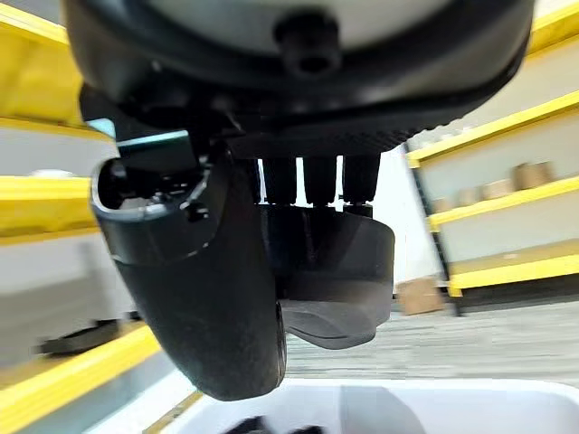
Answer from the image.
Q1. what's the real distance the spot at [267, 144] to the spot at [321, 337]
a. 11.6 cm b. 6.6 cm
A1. a. 11.6 cm

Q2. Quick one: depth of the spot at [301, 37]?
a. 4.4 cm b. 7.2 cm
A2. a. 4.4 cm

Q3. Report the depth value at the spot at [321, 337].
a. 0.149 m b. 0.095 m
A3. a. 0.149 m

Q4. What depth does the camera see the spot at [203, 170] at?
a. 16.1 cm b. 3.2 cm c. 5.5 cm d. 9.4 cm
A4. c. 5.5 cm

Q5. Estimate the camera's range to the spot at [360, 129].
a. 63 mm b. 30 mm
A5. a. 63 mm

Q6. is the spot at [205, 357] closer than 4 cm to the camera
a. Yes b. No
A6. b. No

